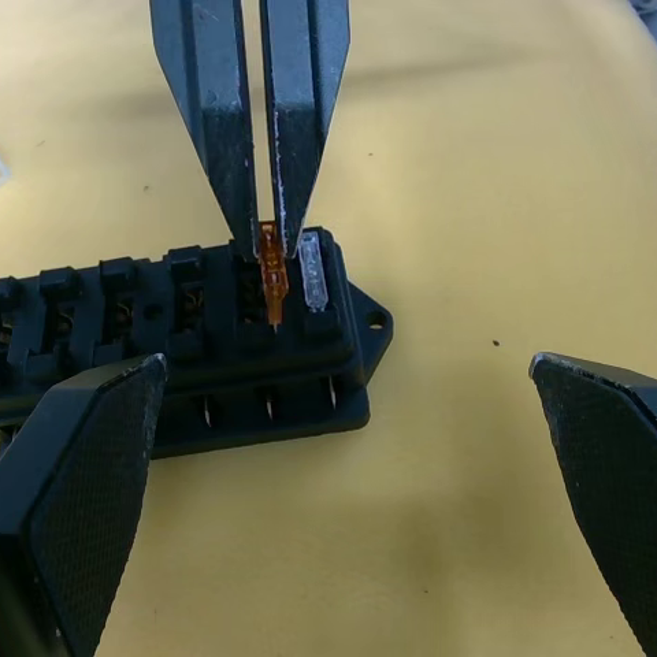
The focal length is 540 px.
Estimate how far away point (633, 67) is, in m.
0.185
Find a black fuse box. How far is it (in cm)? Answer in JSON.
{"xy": [174, 341], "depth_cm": 11.3}
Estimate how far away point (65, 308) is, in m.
0.129
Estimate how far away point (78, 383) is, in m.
0.077
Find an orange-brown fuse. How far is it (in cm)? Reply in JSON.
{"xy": [271, 282], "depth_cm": 10.6}
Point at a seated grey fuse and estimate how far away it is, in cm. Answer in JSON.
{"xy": [311, 271], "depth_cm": 11.9}
